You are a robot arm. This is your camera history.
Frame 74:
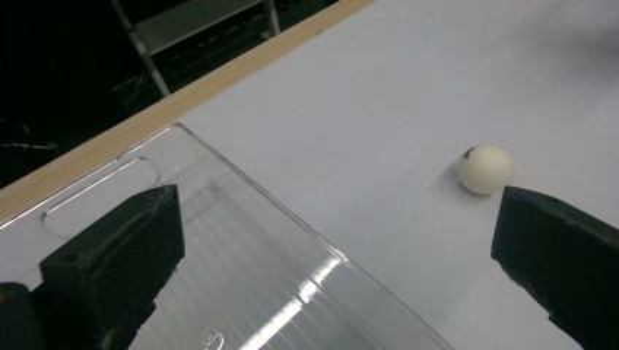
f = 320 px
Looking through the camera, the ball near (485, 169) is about 23.5 centimetres away.
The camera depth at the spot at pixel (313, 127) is 34.8 centimetres.
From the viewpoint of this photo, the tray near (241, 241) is 26.3 centimetres away.
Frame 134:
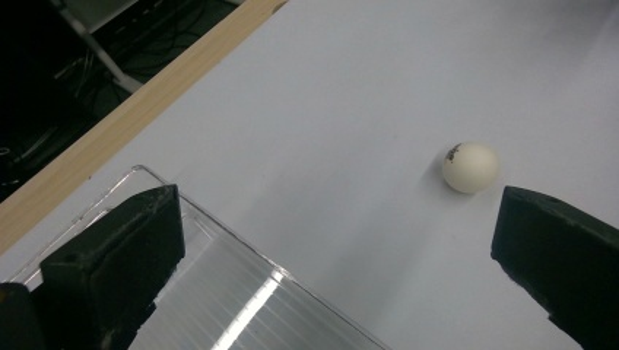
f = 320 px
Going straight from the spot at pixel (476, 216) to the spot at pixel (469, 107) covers 11.5 centimetres.
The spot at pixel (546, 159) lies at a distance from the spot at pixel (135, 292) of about 30.7 centimetres.
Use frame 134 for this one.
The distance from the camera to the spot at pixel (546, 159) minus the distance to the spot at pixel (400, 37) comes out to -11.2 centimetres.
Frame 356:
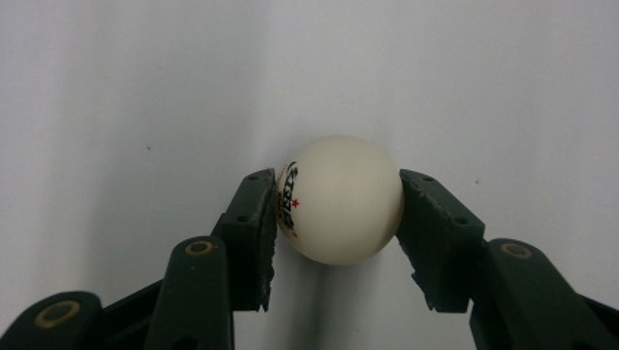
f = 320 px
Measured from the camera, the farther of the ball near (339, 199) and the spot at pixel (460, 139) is the spot at pixel (460, 139).
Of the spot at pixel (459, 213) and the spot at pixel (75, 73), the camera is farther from the spot at pixel (75, 73).
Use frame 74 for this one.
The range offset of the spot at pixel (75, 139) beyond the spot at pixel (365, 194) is 108.6 centimetres.
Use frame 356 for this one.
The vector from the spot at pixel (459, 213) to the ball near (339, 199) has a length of 2.7 centimetres.
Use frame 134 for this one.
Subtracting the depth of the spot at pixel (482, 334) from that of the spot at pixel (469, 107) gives 9.6 centimetres.
